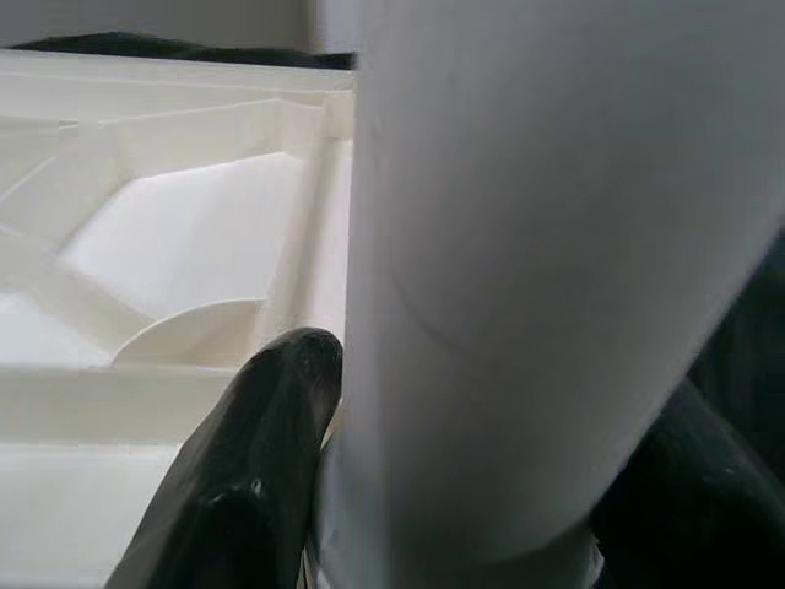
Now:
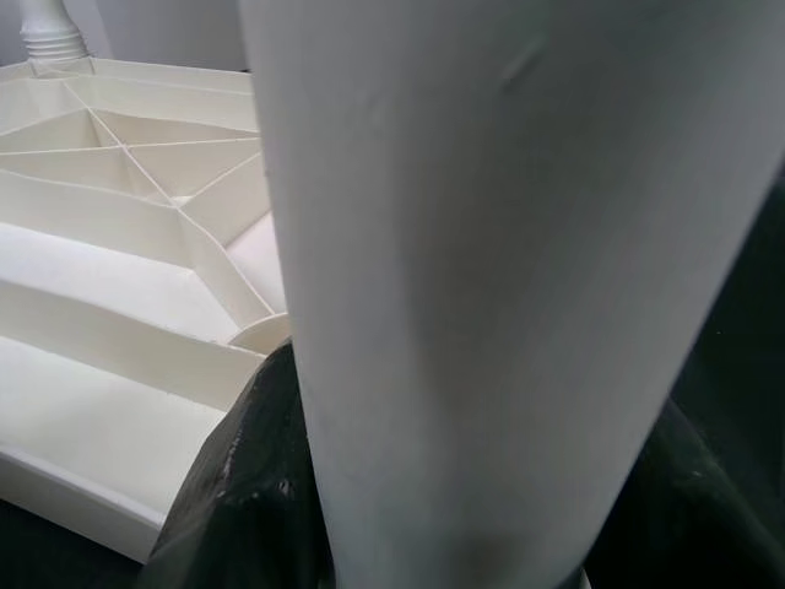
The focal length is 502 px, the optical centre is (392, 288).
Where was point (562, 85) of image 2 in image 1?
out of view
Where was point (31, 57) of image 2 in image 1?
out of view
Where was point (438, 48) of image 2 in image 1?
out of view
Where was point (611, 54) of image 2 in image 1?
out of view
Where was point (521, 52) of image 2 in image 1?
out of view
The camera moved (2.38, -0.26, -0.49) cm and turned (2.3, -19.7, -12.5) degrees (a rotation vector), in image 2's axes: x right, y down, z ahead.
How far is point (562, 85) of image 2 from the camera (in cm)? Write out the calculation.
Same point in image 1: out of view, so can't triangulate
Estimated depth ≈ 4.0 cm
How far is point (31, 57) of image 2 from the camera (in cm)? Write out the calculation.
Same point in image 1: out of view, so can't triangulate
Estimated depth ≈ 44.6 cm
